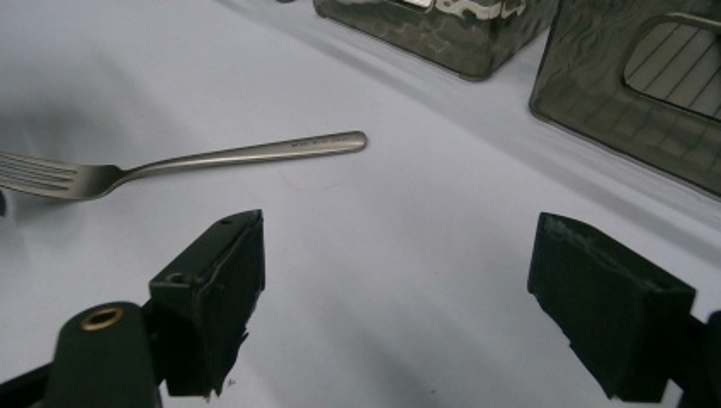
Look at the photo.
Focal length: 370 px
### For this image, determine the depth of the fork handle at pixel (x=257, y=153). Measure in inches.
7.5 in

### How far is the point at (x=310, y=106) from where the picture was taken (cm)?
21.3 cm

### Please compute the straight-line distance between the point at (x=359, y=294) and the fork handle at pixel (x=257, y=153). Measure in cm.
9.4 cm

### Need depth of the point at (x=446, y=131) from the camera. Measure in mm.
188 mm

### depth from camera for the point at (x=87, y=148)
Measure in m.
0.216 m

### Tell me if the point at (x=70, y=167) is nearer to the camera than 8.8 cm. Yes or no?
no

